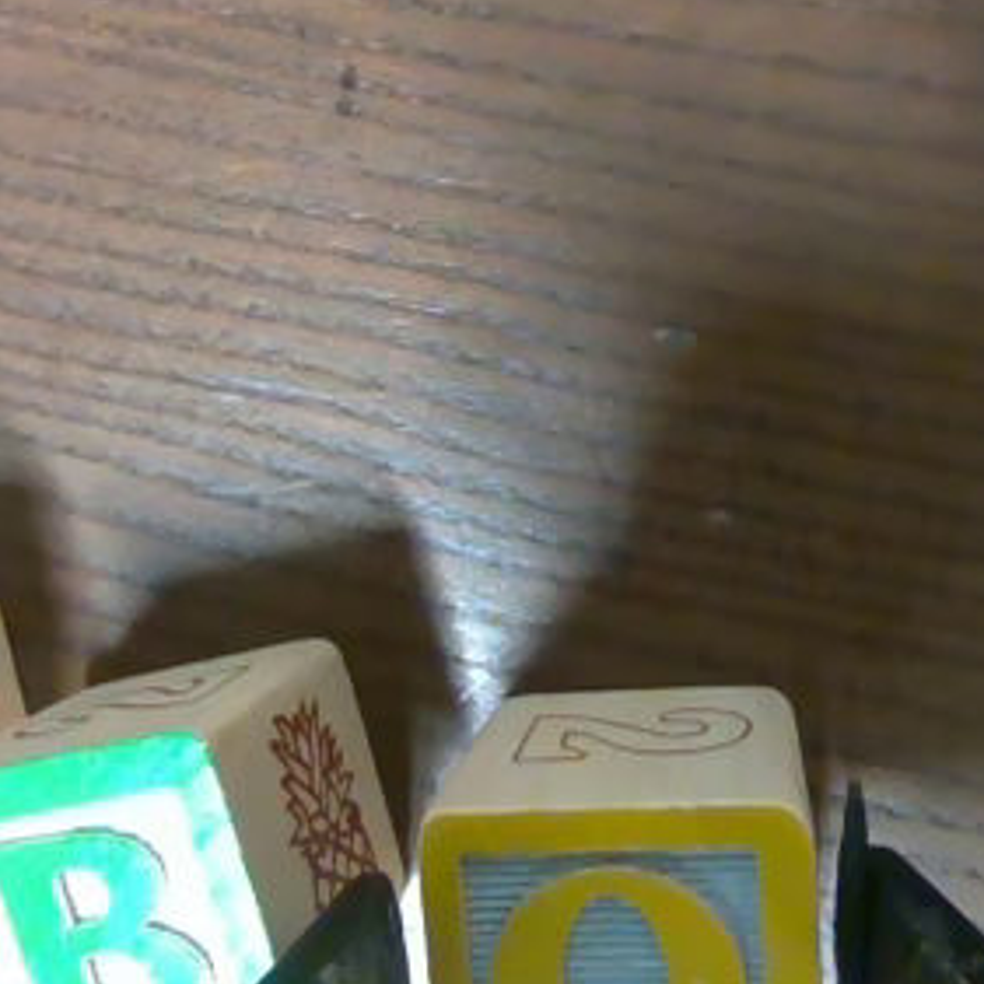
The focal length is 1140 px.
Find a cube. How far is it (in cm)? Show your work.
Location: (618, 842)
Edges: (428, 938), (813, 919)
Size in the image = sqrt((813 - 428)^2 + (938 - 919)^2) = 385 px
Actual size: about 2.8 cm
Distance = focal length * actual size / size in the image = 1140 * 2.8 / 385 = 8.3 cm
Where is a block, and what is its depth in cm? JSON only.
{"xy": [134, 842], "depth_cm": 8.9}
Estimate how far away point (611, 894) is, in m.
0.083
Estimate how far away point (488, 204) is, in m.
0.107
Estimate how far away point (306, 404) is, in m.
0.112
